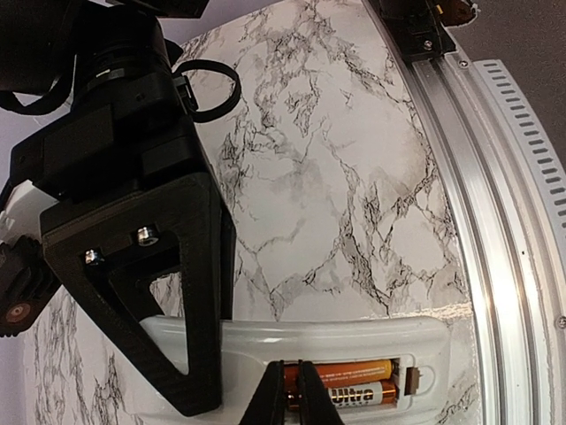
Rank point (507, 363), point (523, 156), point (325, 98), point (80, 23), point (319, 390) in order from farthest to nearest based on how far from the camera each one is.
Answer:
point (325, 98), point (523, 156), point (507, 363), point (80, 23), point (319, 390)

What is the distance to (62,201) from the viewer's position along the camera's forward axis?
8.3 centimetres

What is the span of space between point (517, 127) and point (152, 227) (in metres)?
0.312

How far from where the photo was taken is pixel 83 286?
0.081m

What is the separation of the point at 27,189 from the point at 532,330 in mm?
323

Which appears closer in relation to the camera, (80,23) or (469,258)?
(80,23)

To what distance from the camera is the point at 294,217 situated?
0.904 feet

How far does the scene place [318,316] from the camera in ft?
0.773

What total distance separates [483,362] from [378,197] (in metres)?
0.164

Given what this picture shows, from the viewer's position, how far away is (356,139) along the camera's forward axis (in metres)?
0.282

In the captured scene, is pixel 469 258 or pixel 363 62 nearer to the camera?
pixel 469 258

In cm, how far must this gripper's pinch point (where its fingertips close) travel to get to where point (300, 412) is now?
1.4

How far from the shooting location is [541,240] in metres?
0.185

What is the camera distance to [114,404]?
0.894ft

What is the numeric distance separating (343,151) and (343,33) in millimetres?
200

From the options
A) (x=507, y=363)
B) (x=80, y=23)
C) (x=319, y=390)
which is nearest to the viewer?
(x=319, y=390)

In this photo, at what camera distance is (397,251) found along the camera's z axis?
0.758 ft

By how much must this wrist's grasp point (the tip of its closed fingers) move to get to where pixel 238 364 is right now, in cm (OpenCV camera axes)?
(-1.9, -0.2, 0.3)

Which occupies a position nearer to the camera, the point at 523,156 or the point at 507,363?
the point at 507,363

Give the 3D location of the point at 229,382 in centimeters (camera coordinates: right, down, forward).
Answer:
(-2.1, 5.8, 9.4)

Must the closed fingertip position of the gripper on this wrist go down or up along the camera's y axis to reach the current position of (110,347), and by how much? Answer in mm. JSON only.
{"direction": "down", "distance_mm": 107}

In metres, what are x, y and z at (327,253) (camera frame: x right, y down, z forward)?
(0.033, 0.030, 0.252)

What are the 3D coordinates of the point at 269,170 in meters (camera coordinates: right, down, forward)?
(-0.020, -0.050, 0.306)

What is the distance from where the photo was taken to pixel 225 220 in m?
0.127

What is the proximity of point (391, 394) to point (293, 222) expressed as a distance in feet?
0.631

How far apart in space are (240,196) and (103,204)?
0.225m

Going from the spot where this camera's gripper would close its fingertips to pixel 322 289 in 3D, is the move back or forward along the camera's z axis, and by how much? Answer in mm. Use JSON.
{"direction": "forward", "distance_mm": 149}
